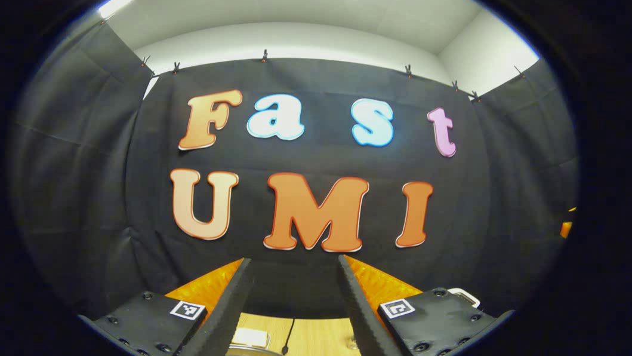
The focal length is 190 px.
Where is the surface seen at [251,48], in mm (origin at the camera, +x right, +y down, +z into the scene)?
(-230, -580, 556)

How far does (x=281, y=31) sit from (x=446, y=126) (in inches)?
29.64

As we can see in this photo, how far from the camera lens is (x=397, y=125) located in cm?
53.4

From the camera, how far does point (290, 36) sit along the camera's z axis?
1.831 ft

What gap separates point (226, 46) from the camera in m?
0.56

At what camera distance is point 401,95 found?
54.1cm

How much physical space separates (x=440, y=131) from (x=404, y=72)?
0.27 meters

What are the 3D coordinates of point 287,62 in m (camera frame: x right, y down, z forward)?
(-0.082, -0.452, 0.541)

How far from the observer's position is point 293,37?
55.8 cm

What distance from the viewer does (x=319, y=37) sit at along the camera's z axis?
1.830 feet

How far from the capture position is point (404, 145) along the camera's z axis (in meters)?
0.53

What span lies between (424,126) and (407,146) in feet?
0.38

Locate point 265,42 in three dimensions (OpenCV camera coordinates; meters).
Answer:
(-0.174, -0.614, 0.556)

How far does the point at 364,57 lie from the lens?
0.55 meters

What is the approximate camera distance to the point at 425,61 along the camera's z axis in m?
0.54
